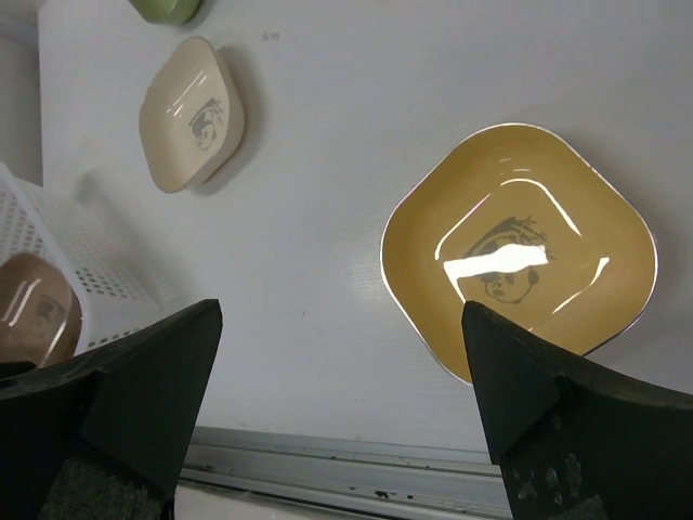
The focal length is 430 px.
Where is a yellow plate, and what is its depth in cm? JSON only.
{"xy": [513, 228], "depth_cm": 28.1}
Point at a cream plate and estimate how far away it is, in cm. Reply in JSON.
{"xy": [191, 113], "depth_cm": 48.5}
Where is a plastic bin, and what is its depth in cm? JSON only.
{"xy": [47, 224], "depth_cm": 48.0}
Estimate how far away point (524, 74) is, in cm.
28.1
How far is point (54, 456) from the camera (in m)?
0.07
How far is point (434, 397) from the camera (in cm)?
31.0
